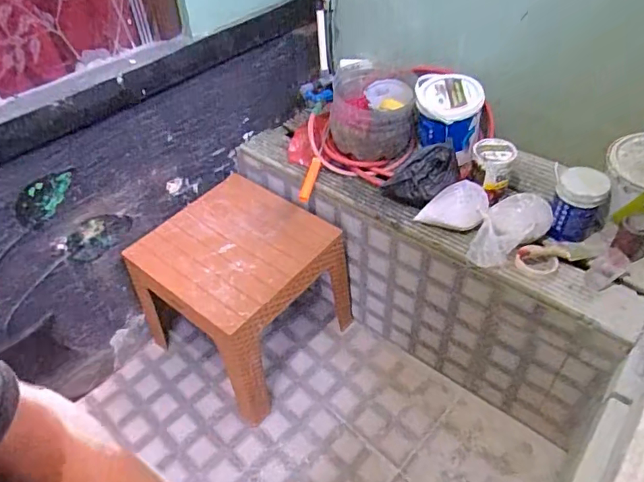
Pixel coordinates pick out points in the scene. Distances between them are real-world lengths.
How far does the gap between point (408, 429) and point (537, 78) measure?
1126 millimetres

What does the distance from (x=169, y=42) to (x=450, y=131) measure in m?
0.742

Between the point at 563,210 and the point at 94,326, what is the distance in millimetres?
1310

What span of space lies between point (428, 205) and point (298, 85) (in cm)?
59.5

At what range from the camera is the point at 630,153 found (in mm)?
1097

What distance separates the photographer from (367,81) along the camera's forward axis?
56.51 inches

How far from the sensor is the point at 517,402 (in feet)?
4.467

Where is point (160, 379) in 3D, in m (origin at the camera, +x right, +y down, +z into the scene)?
(-0.522, 0.447, 1.600)

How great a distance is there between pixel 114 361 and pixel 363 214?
93.4cm

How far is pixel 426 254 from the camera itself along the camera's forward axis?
4.172 feet

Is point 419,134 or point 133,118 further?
point 419,134

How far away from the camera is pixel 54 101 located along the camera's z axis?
1065mm

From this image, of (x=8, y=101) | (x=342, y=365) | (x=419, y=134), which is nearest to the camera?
(x=8, y=101)

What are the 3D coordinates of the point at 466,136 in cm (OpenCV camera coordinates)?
(38.9, -28.1, 133.1)

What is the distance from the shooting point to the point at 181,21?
1.402 metres

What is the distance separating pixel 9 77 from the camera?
1.065 m

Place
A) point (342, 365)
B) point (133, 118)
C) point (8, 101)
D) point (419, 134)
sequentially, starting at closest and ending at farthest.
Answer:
point (8, 101)
point (133, 118)
point (419, 134)
point (342, 365)

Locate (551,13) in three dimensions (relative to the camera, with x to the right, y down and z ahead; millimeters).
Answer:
(632, -630, 1369)

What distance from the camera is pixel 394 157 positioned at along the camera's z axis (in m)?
1.414

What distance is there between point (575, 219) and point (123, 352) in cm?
136.4

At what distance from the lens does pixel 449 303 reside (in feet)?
4.368

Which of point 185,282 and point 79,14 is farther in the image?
point 185,282

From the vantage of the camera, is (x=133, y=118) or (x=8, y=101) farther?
(x=133, y=118)
